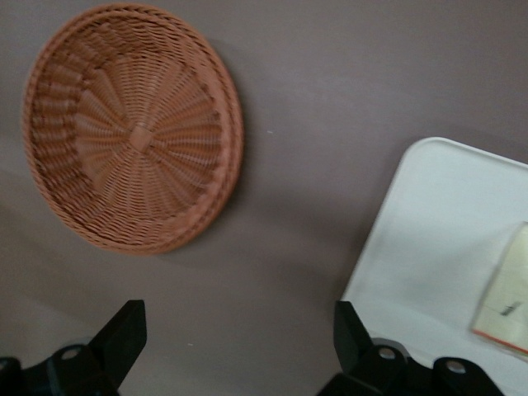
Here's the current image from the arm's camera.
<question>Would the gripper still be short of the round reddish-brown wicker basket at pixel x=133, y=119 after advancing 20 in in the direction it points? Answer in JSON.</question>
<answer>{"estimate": false}</answer>
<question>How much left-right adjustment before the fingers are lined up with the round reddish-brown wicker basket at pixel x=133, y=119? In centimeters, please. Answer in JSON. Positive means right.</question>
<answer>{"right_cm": -16.1}</answer>
